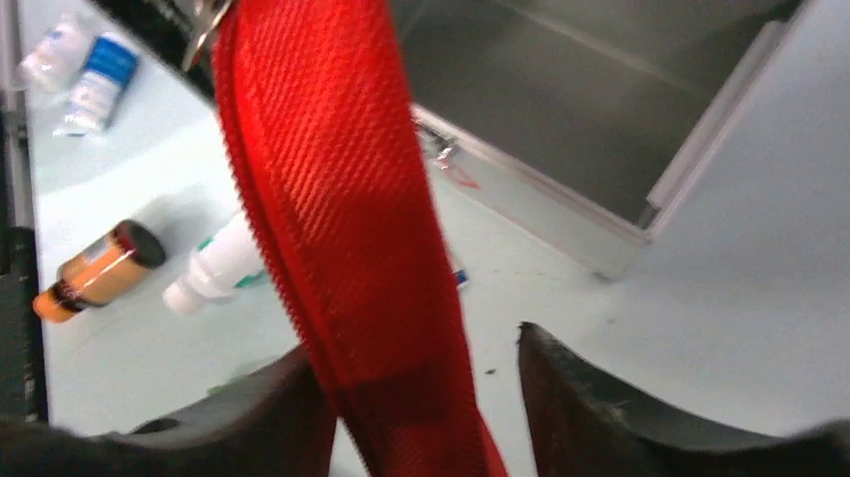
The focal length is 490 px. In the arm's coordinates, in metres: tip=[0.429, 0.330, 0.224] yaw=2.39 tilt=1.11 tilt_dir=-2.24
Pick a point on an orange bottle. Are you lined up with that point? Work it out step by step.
Orange bottle: at (117, 261)
Going straight down, the gripper lands at: (430, 332)
Error right in the image ≈ -0.274 m
Error up in the image ≈ 0.076 m
Image right, in the arm's axes = (cos(yaw), sin(yaw)) = (cos(2.39), sin(2.39)) = (-0.731, 0.683)
Image up, in the arm's axes = (-sin(yaw), cos(yaw)) = (-0.683, -0.731)
Move = error right * image right + error up * image up = -0.274 * (-0.731, 0.683) + 0.076 * (-0.683, -0.731) = (0.148, -0.243) m
New position = tip + move = (0.429, 0.330) + (0.148, -0.243) = (0.577, 0.087) m
Distance to move = sqrt(0.148^2 + (-0.243)^2) = 0.285 m
Lined up (within 0.02 m)? 0.285 >= 0.02, so no
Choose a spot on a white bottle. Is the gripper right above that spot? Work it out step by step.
White bottle: at (224, 268)
Going straight down, the gripper lands at: (430, 332)
Error right in the image ≈ -0.182 m
Error up in the image ≈ 0.068 m
Image right, in the arm's axes = (cos(yaw), sin(yaw)) = (cos(2.39), sin(2.39)) = (-0.731, 0.683)
Image up, in the arm's axes = (-sin(yaw), cos(yaw)) = (-0.683, -0.731)
Move = error right * image right + error up * image up = -0.182 * (-0.731, 0.683) + 0.068 * (-0.683, -0.731) = (0.087, -0.174) m
New position = tip + move = (0.429, 0.330) + (0.087, -0.174) = (0.516, 0.156) m
Distance to move = sqrt(0.087^2 + (-0.174)^2) = 0.195 m
Lined up (within 0.02 m)? 0.195 >= 0.02, so no
